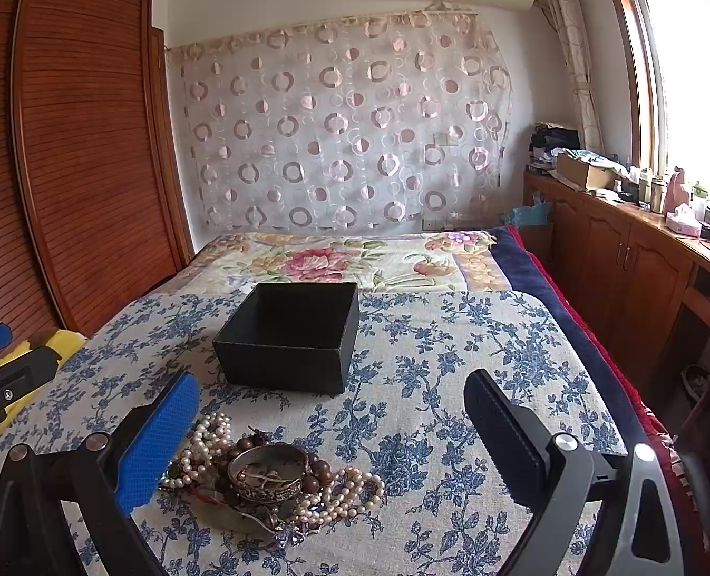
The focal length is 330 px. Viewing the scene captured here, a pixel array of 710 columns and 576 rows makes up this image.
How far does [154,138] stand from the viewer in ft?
3.670

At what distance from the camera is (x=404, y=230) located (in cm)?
224.0

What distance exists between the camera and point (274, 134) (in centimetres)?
196.7

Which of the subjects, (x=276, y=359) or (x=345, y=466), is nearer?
(x=345, y=466)

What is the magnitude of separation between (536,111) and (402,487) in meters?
2.409

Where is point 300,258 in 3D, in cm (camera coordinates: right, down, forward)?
(-23.0, -12.4, 136.6)

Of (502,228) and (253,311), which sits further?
(502,228)

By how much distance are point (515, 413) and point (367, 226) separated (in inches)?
87.18

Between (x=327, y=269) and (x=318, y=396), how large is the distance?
98.2 cm

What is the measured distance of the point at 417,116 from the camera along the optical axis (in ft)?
6.134

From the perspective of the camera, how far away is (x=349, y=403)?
0.293m

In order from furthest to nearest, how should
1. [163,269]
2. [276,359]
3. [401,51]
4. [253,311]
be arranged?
1. [401,51]
2. [163,269]
3. [253,311]
4. [276,359]

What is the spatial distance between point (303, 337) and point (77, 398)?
31.1 cm

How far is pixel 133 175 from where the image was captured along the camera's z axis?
1.022m

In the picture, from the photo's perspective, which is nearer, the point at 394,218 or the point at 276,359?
the point at 276,359

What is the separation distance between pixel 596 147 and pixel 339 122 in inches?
66.62

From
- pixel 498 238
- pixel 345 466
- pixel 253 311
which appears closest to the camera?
pixel 345 466

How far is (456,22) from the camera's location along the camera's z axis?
4.994ft

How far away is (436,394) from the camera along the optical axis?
29.4 centimetres

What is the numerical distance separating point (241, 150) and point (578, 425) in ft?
7.603

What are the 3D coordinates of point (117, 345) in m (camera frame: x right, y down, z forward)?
(-0.349, 0.087, 0.382)

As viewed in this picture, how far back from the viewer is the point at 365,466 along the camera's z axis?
22.9 cm

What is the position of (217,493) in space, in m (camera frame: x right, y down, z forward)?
(-0.097, 0.152, 0.188)
